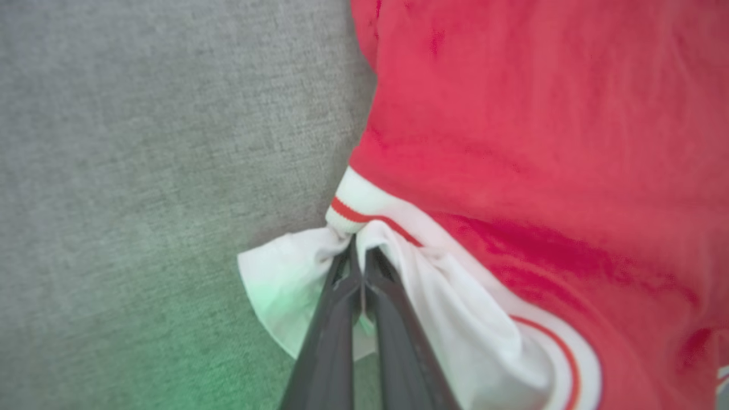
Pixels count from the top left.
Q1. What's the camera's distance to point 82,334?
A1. 8 cm.

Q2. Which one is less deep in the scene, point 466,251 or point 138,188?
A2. Point 138,188.

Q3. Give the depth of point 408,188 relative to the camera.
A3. 10 cm.

